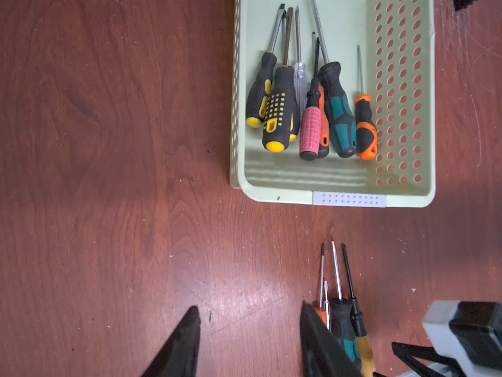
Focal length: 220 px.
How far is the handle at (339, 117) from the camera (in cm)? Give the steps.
Real size ≈ 11.1 cm
Edges: (328, 63), (348, 157)
Size in the image = √((348 - 328)² + (157 - 63)²) = 96 px
Distance = focal length × real size / size in the image = 220 × 11.1 / 96 = 25.4 cm
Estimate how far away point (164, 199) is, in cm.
22.9
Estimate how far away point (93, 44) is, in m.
0.219
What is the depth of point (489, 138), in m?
0.381
